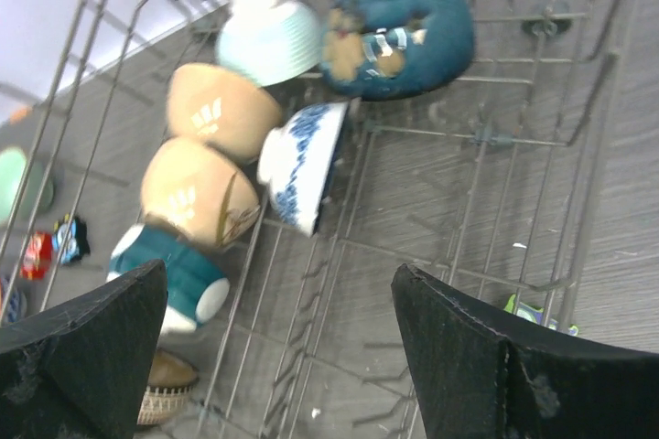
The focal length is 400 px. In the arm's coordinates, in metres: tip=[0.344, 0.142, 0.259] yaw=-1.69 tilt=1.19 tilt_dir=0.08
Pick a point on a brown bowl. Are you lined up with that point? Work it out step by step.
Brown bowl: at (225, 113)
Where the gripper would land, going straight down: (402, 308)
Error right in the picture ≈ -0.116 m
Error up in the picture ≈ 0.164 m
Picture right, in the arm's axes = (cos(yaw), sin(yaw)) = (cos(-1.69), sin(-1.69)) = (-0.119, -0.993)
Picture up, in the arm's axes = (-sin(yaw), cos(yaw)) = (0.993, -0.119)
Move = error right × picture right + error up × picture up = -0.116 × (-0.119, -0.993) + 0.164 × (0.993, -0.119) = (0.177, 0.096) m
Target = tip + move = (0.344, 0.142) + (0.177, 0.096) = (0.521, 0.238) m
Distance to move = √(0.177² + 0.096²) = 0.201 m
Lined up (within 0.02 m)? 0.201 ≥ 0.02, so no
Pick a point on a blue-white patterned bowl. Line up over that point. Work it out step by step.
Blue-white patterned bowl: at (301, 144)
Where the gripper would land, going straight down: (402, 308)
Error right in the picture ≈ -0.040 m
Error up in the picture ≈ 0.113 m
Picture right, in the arm's axes = (cos(yaw), sin(yaw)) = (cos(-1.69), sin(-1.69)) = (-0.119, -0.993)
Picture up, in the arm's axes = (-sin(yaw), cos(yaw)) = (0.993, -0.119)
Move = error right × picture right + error up × picture up = -0.040 × (-0.119, -0.993) + 0.113 × (0.993, -0.119) = (0.117, 0.026) m
Target = tip + move = (0.344, 0.142) + (0.117, 0.026) = (0.461, 0.168) m
Distance to move = √(0.117² + 0.026²) = 0.120 m
Already lined up (within 0.02 m)? 0.120 ≥ 0.02, so no
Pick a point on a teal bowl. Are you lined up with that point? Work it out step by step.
Teal bowl: at (268, 40)
Where the gripper would land, going straight down: (402, 308)
Error right in the picture ≈ -0.073 m
Error up in the picture ≈ 0.224 m
Picture right, in the arm's axes = (cos(yaw), sin(yaw)) = (cos(-1.69), sin(-1.69)) = (-0.119, -0.993)
Picture up, in the arm's axes = (-sin(yaw), cos(yaw)) = (0.993, -0.119)
Move = error right × picture right + error up × picture up = -0.073 × (-0.119, -0.993) + 0.224 × (0.993, -0.119) = (0.231, 0.046) m
Target = tip + move = (0.344, 0.142) + (0.231, 0.046) = (0.575, 0.188) m
Distance to move = √(0.231² + 0.046²) = 0.236 m
Lined up (within 0.02 m)? 0.236 ≥ 0.02, so no
